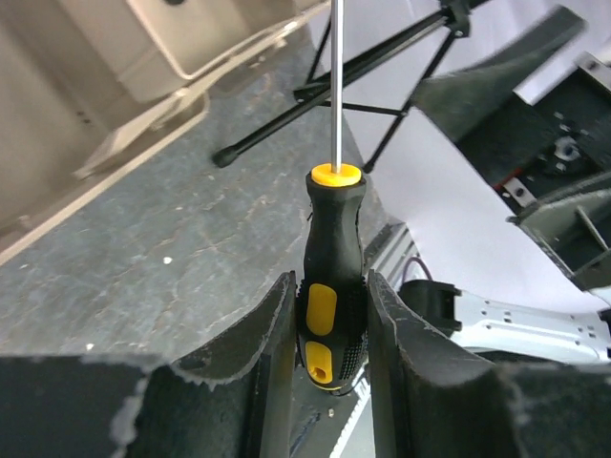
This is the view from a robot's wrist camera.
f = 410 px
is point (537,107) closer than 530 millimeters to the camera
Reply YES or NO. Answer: YES
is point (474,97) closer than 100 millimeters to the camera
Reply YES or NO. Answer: NO
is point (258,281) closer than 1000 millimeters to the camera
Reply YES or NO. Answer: YES
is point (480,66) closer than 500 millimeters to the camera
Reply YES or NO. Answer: YES
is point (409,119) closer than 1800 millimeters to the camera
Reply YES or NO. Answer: YES
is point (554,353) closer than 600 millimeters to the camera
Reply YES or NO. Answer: YES
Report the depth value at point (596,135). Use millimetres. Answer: 204
